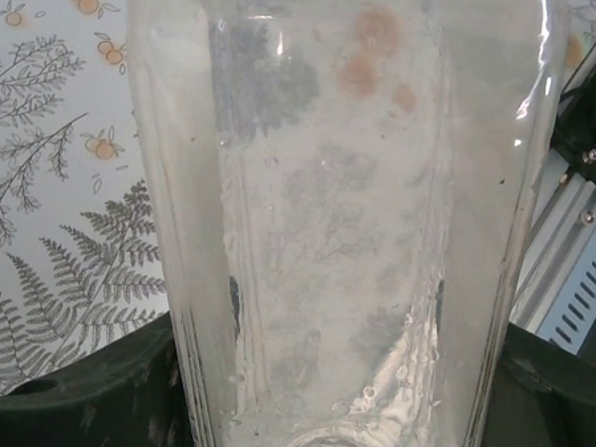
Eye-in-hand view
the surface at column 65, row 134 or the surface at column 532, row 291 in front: the surface at column 65, row 134
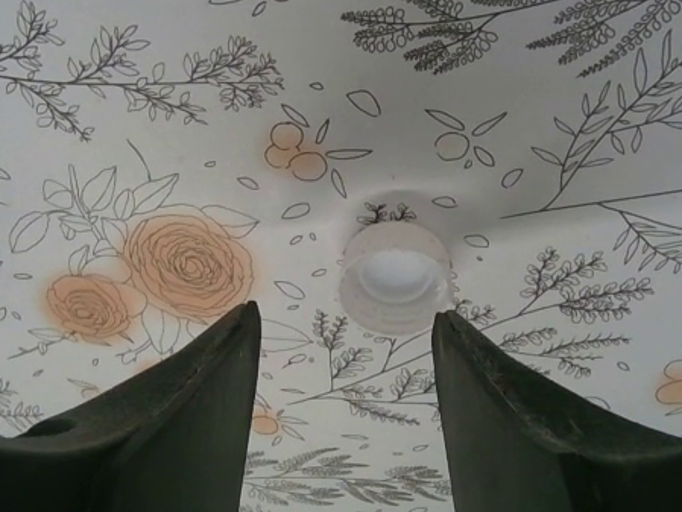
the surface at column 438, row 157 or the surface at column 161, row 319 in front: the surface at column 438, row 157
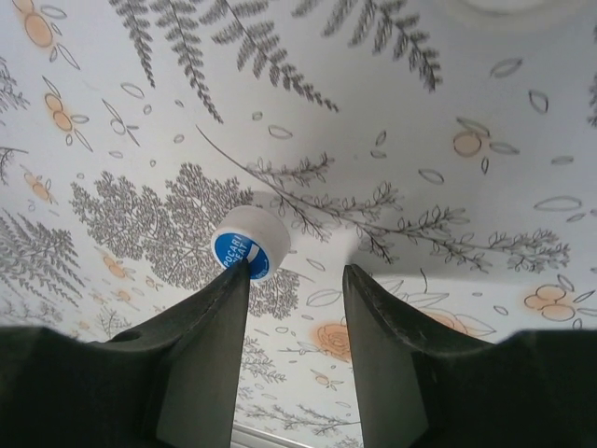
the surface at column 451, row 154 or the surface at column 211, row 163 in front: the surface at column 451, row 154
